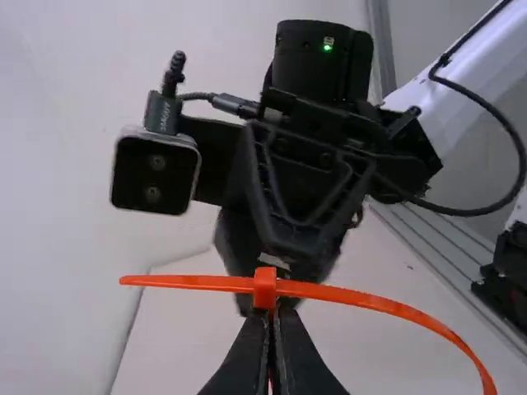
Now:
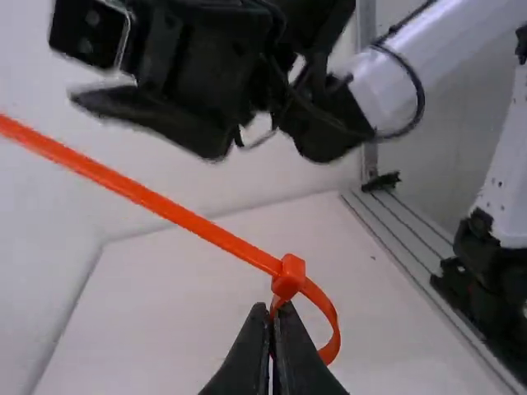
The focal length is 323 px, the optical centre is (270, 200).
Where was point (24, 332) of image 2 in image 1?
[92, 355]
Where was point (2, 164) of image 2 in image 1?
[63, 204]
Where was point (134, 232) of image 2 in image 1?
[177, 255]
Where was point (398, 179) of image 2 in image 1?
[428, 187]
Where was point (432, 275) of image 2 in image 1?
[473, 282]
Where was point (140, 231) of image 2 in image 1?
[182, 254]
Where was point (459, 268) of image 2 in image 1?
[500, 275]
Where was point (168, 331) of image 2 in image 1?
[219, 349]
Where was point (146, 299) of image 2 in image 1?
[195, 319]
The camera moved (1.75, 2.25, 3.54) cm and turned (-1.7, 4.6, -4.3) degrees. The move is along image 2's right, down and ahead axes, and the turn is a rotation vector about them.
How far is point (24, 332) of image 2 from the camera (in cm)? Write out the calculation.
Same point in image 1: (92, 355)
Lens distortion: small
Without the rotation = (92, 355) rotated by (1.7, -4.6, 4.3) degrees = (48, 336)
Disparity in x = 48 - 24 = 24 px
Pixels from centre = 48 - 270 = -222 px
Depth = (focal length × move right - pixels from centre × move ahead) / disparity = (323 × 1.75 - (-222) × 3.54) / 24 = (565.25 - (-785.88)) / 24 = 1351.13 / 24 = 56.3 cm
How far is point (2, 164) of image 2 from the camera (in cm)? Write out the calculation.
Same point in image 1: (63, 204)
Lens distortion: small
Without the rotation = (63, 204) rotated by (1.7, -4.6, 4.3) degrees = (25, 177)
Disparity in x = 25 - 2 = 23 px
Pixels from centre = 25 - 270 = -245 px
Depth = (focal length × move right - pixels from centre × move ahead) / disparity = (323 × 1.75 - (-245) × 3.54) / 23 = (565.25 - (-867.3)) / 23 = 1432.55 / 23 = 62.3 cm
